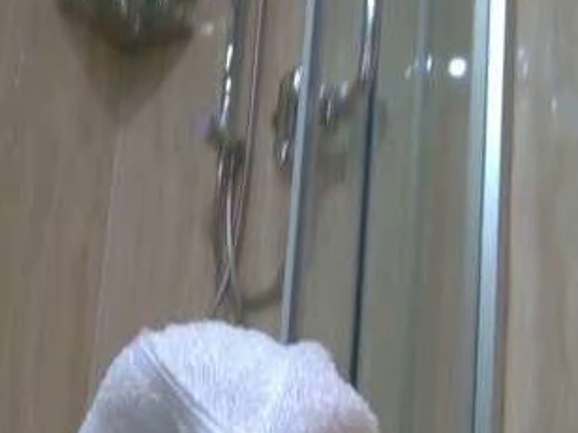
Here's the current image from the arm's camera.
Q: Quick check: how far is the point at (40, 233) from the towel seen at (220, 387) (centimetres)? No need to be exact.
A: 109 centimetres.
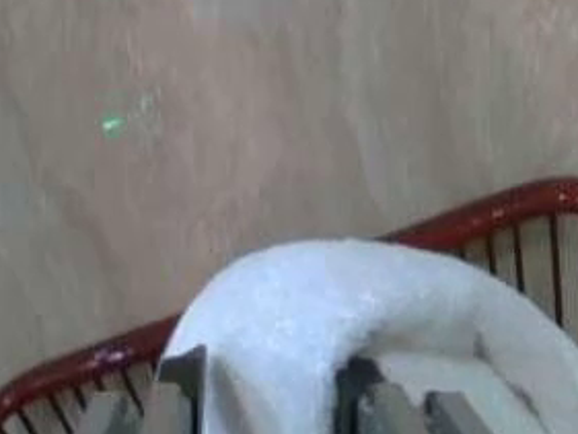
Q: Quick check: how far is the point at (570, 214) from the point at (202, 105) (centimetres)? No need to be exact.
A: 20 centimetres.
